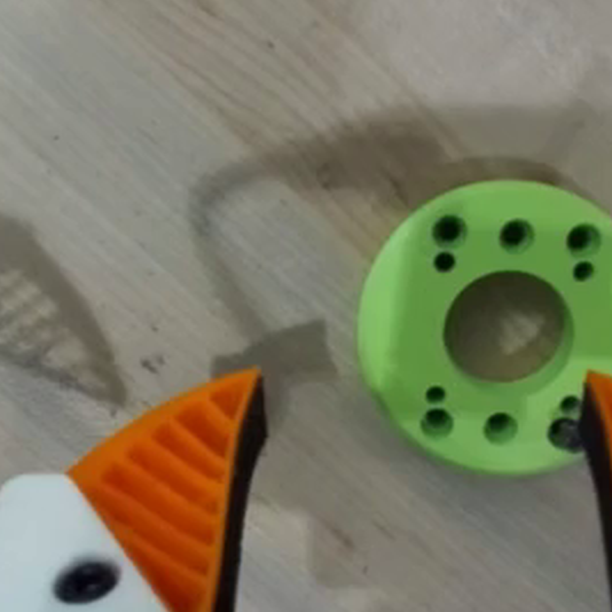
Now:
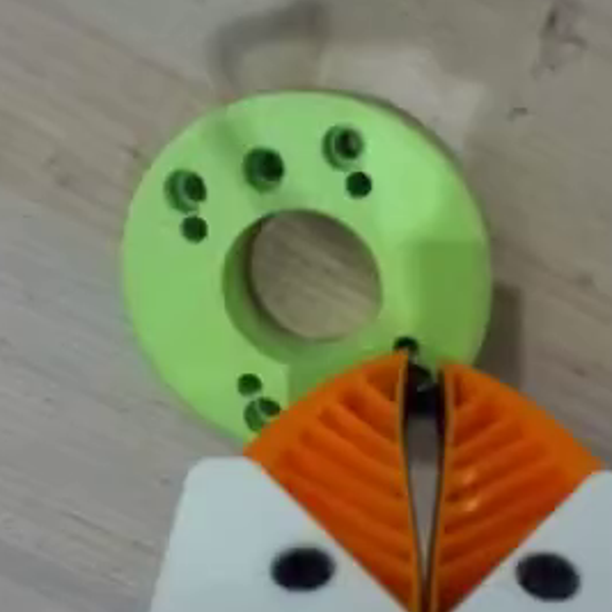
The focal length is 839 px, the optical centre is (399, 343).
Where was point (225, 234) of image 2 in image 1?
[468, 274]
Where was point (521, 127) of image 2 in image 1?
out of view
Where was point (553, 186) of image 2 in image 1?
out of view
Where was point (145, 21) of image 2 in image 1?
[445, 87]
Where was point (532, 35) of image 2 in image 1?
out of view
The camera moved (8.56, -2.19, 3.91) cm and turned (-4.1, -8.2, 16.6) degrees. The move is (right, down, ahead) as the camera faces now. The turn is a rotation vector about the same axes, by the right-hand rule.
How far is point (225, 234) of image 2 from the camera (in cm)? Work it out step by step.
In image 1: (468, 274)
Lens distortion: small
Corrected for the turn = (468, 274) rotated by (4.1, 8.2, -16.6) degrees = (558, 177)
Parallax in x = 558 - 225 = 333 px
Pixels from centre = 558 - 399 = 159 px
Depth = (focal length × move right - pixels from centre × move ahead) / parallax = (839 × 8.56 - 159 × 3.91) / 333 = (7181.84 - 621.69) / 333 = 6560.15 / 333 = 19.7 cm
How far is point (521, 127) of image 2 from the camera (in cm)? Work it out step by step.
In image 1: out of view, so can't triangulate
Estimated depth ≈ 20.6 cm
